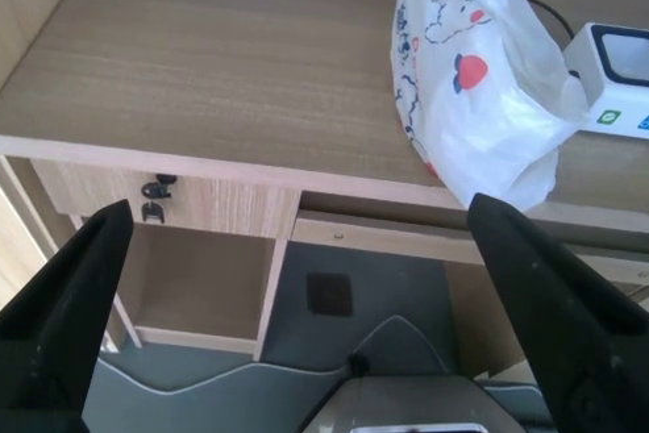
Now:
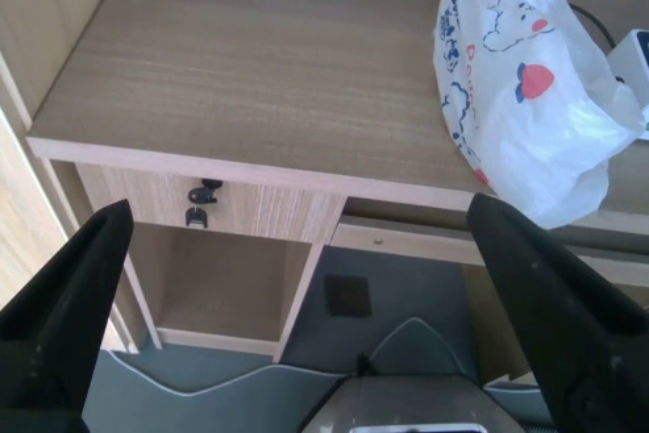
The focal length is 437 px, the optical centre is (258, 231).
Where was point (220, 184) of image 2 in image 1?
[174, 180]
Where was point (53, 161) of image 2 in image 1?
[8, 157]
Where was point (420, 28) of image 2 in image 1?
[379, 23]
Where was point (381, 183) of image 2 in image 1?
[330, 176]
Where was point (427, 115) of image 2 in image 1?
[383, 109]
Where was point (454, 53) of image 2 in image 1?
[406, 46]
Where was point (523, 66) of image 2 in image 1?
[459, 57]
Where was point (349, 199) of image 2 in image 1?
[304, 193]
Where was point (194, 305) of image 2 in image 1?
[172, 304]
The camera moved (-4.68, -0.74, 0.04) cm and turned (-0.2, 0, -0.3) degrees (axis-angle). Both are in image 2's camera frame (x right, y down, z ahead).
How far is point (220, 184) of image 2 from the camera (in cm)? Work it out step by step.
Same point in image 1: (174, 180)
Lens distortion: small
Without the rotation = (174, 180) rotated by (0.2, 0, 0.3) degrees = (174, 178)
Disparity in x = 174 - 220 = -46 px
Pixels from centre = 174 - 258 = -84 px
Depth = (focal length * move right - pixels from centre * move ahead) / disparity = (437 * (-4.68) - (-84) * 0.04) / (-46) = (-2045.16 - (-3.36)) / (-46) = -2041.8 / (-46) = 44.4 cm
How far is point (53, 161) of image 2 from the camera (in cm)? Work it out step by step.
Same point in image 1: (8, 157)
Lens distortion: small
Without the rotation = (8, 157) rotated by (0.2, 0, 0.3) degrees = (8, 154)
Disparity in x = 8 - 53 = -45 px
Pixels from centre = 8 - 258 = -250 px
Depth = (focal length * move right - pixels from centre * move ahead) / disparity = (437 * (-4.68) - (-250) * 0.04) / (-45) = (-2045.16 - (-10)) / (-45) = -2035.16 / (-45) = 45.2 cm
